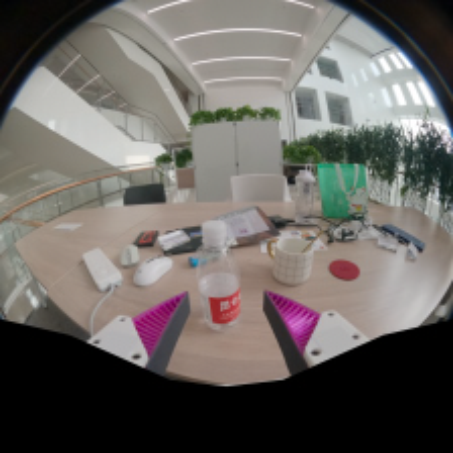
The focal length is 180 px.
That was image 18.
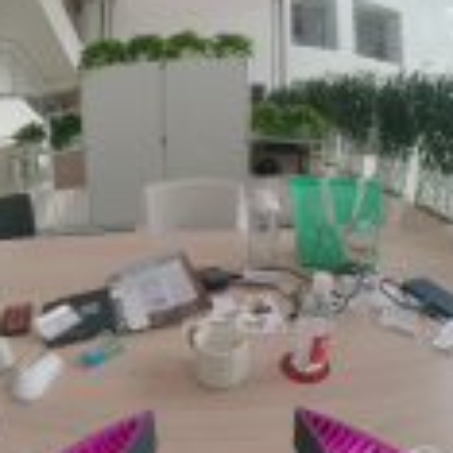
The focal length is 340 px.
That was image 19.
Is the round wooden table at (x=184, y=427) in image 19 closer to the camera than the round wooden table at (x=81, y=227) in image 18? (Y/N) Y.
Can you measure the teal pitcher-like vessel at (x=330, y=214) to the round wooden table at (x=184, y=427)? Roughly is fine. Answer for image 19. Approximately 66cm.
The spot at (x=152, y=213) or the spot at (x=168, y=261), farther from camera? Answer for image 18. The spot at (x=152, y=213).
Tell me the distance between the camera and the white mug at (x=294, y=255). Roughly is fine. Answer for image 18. Approximately 32cm.
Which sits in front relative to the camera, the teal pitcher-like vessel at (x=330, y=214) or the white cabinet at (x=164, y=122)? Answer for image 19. The teal pitcher-like vessel.
